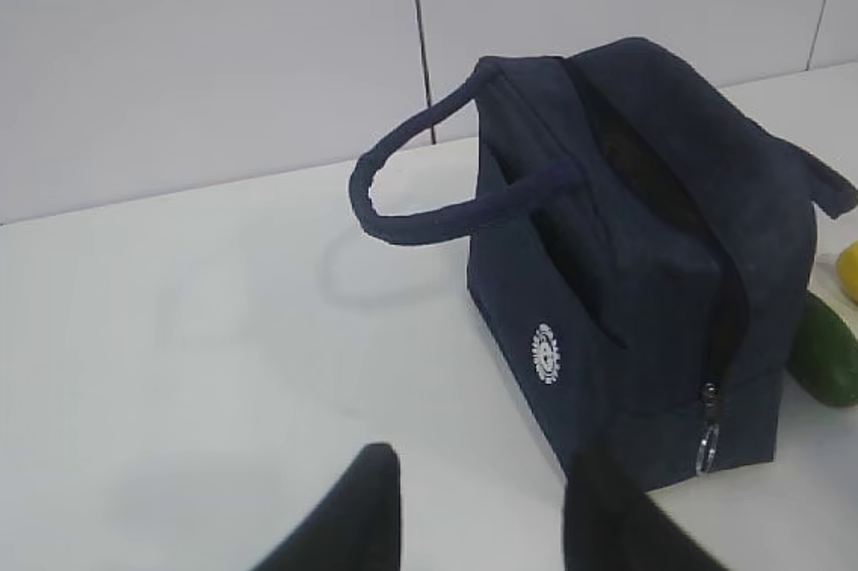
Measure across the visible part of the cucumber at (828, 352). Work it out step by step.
Physical size ≈ 4.4 cm
Opposite edges: (796, 380), (851, 332)
Size in pixels = √((851 - 796)² + (380 - 332)²) = 73 px
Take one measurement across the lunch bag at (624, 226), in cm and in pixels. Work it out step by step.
Physical size ≈ 25.7 cm
Opposite edges: (484, 58), (777, 409)
Size in pixels = √((777 - 484)² + (409 - 58)²) = 457 px
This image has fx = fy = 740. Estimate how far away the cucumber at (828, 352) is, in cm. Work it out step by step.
Distance from the camera = focal length × physical size / size in pixels = 740 × 4.4 / 73 = 44.6 cm
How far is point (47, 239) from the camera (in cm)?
64.3
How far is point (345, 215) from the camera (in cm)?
64.7
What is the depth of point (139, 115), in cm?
62.4
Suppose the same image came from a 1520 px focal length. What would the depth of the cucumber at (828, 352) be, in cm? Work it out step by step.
Distance from the camera = focal length × physical size / size in pixels = 1520 × 4.4 / 73 = 91.6 cm
